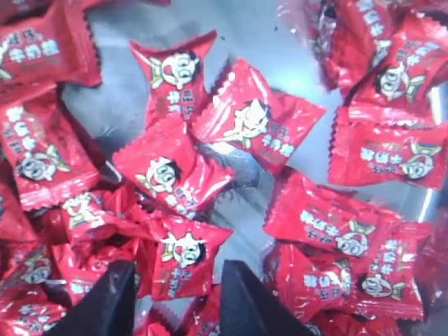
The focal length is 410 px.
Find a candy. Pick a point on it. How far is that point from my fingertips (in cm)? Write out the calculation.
Where the fingertips would meet: at (181, 288), depth ≈ 12.0 cm
Candy: at (267, 123), depth ≈ 13.6 cm
Forward = object depth − fingertip depth = 13.6 − 12.0 = 1.6 cm
Right of the fingertips ≈ 2.9 cm
Down from the fingertips ≈ -5.1 cm
Straight-line distance = √(forward² + right² + down²) = √(1.6² + 2.9² + (-5.1)²) = 6.1 cm
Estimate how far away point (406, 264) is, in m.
0.15
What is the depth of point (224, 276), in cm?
11.2
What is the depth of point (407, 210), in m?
0.17
